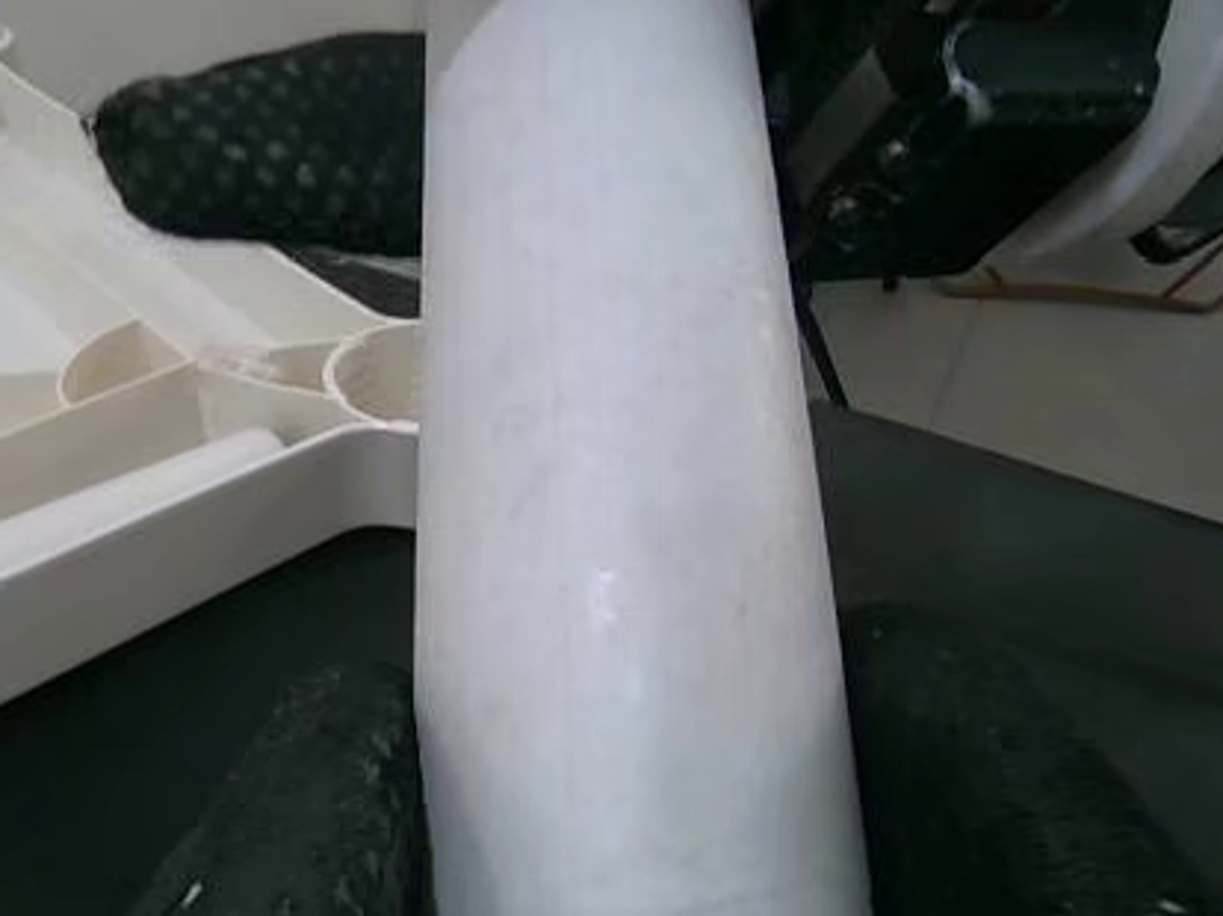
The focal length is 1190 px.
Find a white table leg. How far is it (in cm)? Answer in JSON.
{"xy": [618, 651], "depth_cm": 8.1}
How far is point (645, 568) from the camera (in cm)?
8.3
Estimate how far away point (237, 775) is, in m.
0.077
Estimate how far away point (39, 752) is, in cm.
25.6
